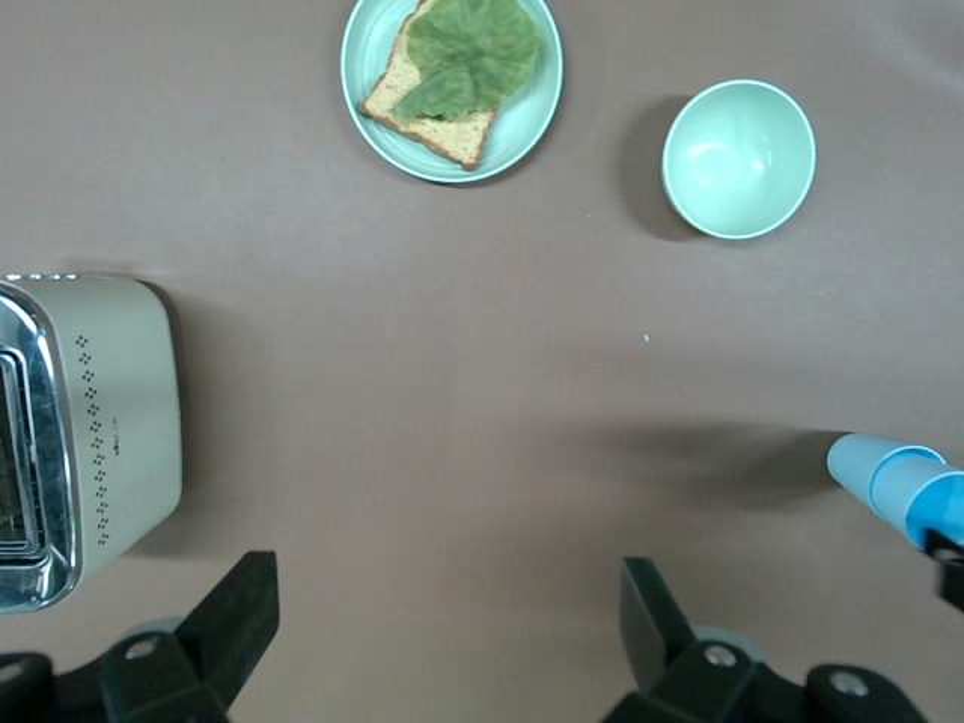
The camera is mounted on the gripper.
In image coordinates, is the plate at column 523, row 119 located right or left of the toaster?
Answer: right
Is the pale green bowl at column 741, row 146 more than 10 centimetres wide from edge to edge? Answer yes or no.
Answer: yes
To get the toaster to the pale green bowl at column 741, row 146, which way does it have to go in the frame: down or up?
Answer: up
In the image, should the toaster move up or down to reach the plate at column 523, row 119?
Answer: up
